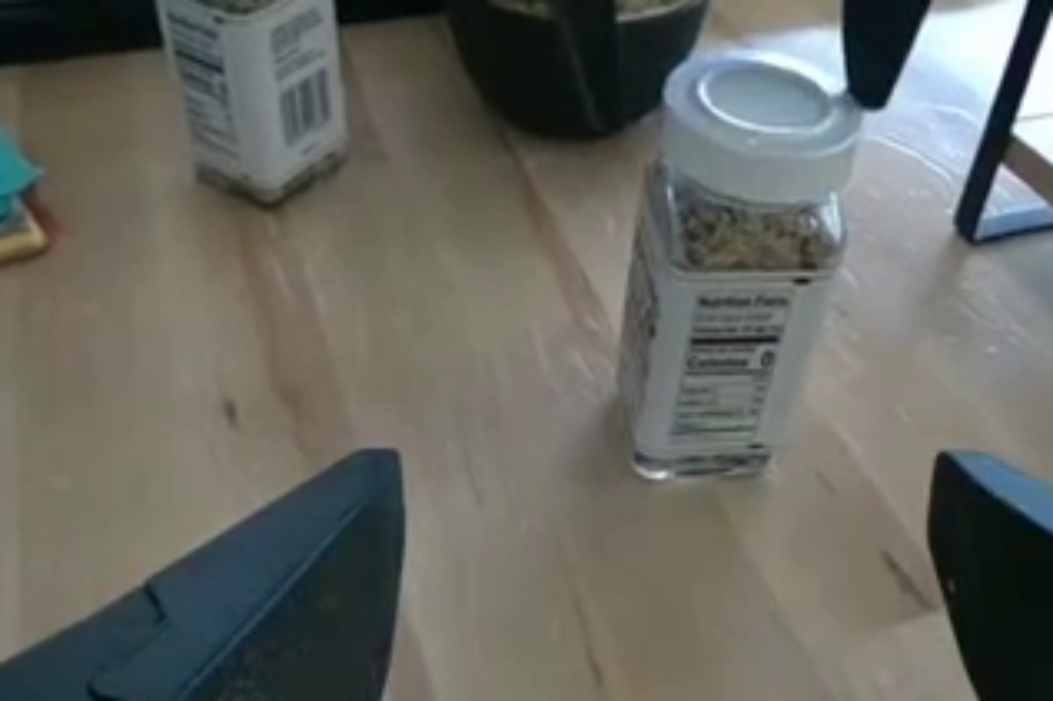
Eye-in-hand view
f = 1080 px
Before I pick it up, is the jar at (739, 237) wider than 70mm? (Y/N)
=> N
What distance separates the jar at (739, 237) from the camera in millimetres?
=> 238mm
